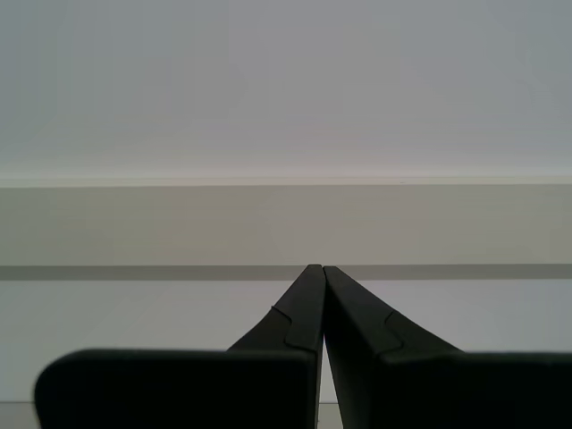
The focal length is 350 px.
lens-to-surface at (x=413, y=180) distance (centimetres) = 40
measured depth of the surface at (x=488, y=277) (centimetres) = 43
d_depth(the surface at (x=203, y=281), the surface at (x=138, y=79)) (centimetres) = 7
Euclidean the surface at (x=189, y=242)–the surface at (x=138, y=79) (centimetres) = 19
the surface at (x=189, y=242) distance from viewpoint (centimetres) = 43
